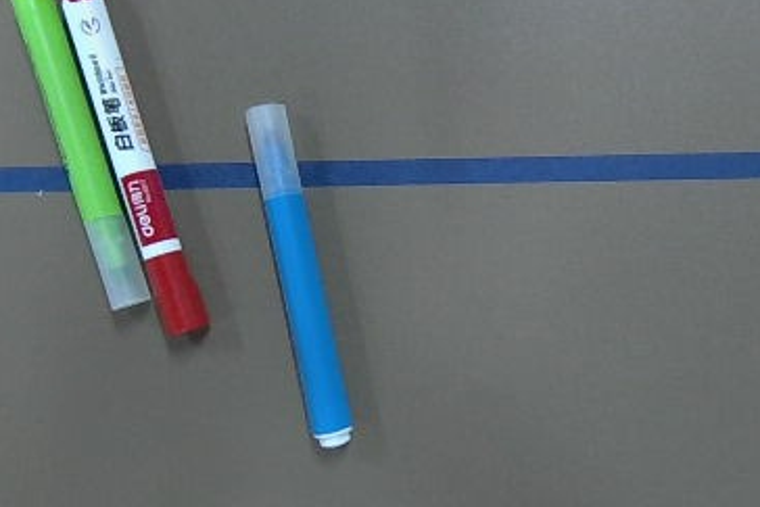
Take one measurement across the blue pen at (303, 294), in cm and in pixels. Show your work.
Real size ≈ 13.3 cm
Edges: (262, 104), (336, 445)
Size in pixels = √((336 - 262)² + (445 - 104)²) = 349 px
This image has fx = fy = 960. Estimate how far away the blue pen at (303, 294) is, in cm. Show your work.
Distance from the camera = focal length · real size / size in pixels = 960 · 13.3 / 349 = 36.6 cm
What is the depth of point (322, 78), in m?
0.38
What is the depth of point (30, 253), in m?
0.39
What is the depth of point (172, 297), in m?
0.37
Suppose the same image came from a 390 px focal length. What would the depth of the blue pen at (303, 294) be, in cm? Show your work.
Distance from the camera = focal length · real size / size in pixels = 390 · 13.3 / 349 = 14.9 cm
